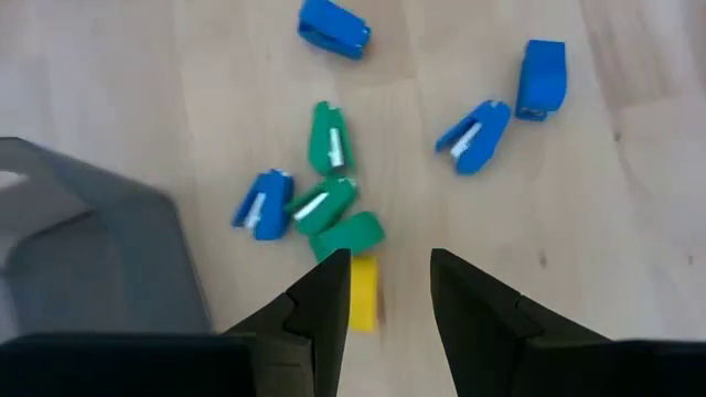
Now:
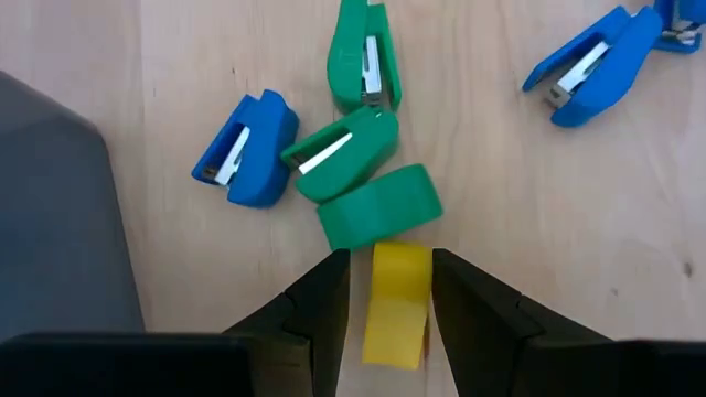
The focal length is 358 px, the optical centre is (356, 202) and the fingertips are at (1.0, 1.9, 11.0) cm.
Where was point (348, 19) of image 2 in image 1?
[318, 120]
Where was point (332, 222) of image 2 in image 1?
[318, 248]
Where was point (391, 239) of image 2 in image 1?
[358, 255]
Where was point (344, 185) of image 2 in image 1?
[324, 225]
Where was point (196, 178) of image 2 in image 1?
[233, 224]
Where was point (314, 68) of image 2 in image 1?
[301, 145]
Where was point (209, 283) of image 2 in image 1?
[247, 292]
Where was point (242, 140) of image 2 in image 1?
[260, 201]
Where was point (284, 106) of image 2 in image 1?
[284, 177]
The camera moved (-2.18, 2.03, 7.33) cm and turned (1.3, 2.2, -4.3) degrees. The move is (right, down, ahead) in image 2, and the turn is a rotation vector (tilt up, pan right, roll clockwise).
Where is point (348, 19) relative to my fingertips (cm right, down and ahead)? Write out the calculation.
Same point in image 1: (318, 120)
Lens distortion: small
Without the rotation = (318, 120) rotated by (-1.3, -2.2, 4.3) degrees = (310, 125)
Disparity in y = 125 - 19 = 106 px
Pixels from centre = 125 - 202 = -77 px
Depth = (focal length * move down - pixels from centre * move ahead) / disparity = (358 * 2.03 - (-77) * 7.33) / 106 = (726.74 - (-564.41)) / 106 = 1291.15 / 106 = 12.2 cm
Right of the camera = (x - centre x) * depth / focal length = (348 - 356) * 12.2 / 358 = -0.3 cm
Down from the camera = (y - centre y) * depth / focal length = (19 - 202) * 12.2 / 358 = -6.2 cm
From the fingertips = (right, down, depth) - fingertips = (-0.3, -6.2, 12.2) - (1.0, 1.9, 11.0) = (-1.3, -8.1, 1.2) cm
If I closed now, would that point be between the fingertips? no
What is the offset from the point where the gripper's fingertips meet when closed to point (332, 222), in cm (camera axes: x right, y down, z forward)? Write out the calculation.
Same point in image 1: (318, 248)
Lens distortion: small
Without the rotation = (318, 248) rotated by (-1.3, -2.2, 4.3) degrees = (300, 253)
Disparity in x = 300 - 332 = -32 px
Pixels from centre = 300 - 356 = -56 px
Depth = (focal length * move right - pixels from centre * move ahead) / disparity = (358 * (-2.18) - (-56) * 7.33) / (-32) = (-780.44 - (-410.48)) / (-32) = -369.96 / (-32) = 11.6 cm
Right of the camera = (x - centre x) * depth / focal length = (332 - 356) * 11.6 / 358 = -0.8 cm
Down from the camera = (y - centre y) * depth / focal length = (222 - 202) * 11.6 / 358 = 0.6 cm
From the fingertips = (right, down, depth) - fingertips = (-0.8, 0.6, 11.6) - (1.0, 1.9, 11.0) = (-1.8, -1.3, 0.6) cm
If I closed now, would that point be between the fingertips? maybe
